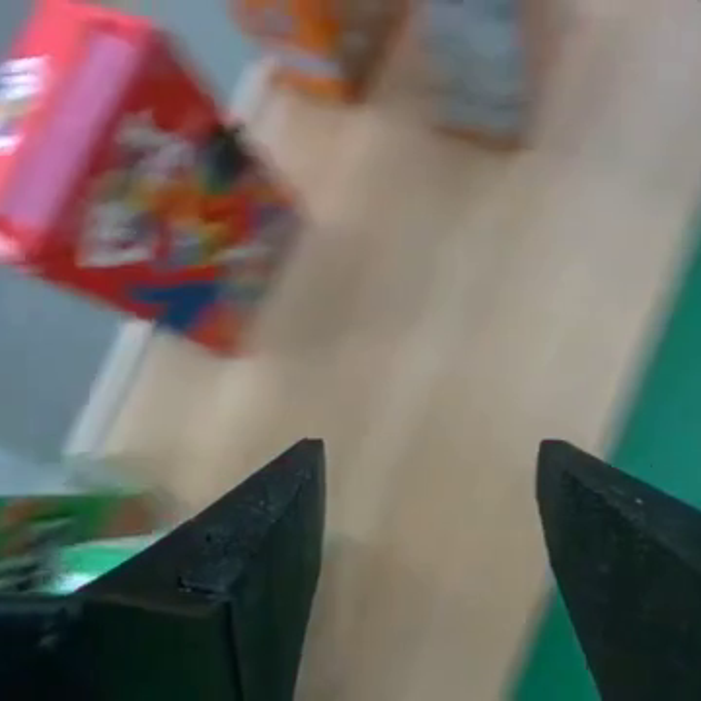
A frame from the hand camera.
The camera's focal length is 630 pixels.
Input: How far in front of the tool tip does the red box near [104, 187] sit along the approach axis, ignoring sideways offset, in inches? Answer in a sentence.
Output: The fingertips would draw level with the red box near [104, 187] after a forward move of 3.0 inches.
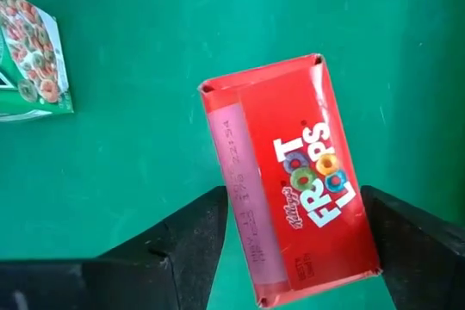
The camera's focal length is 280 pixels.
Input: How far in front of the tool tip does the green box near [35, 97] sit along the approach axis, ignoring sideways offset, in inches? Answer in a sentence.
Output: The fingertips would draw level with the green box near [35, 97] after a forward move of 3.0 inches.
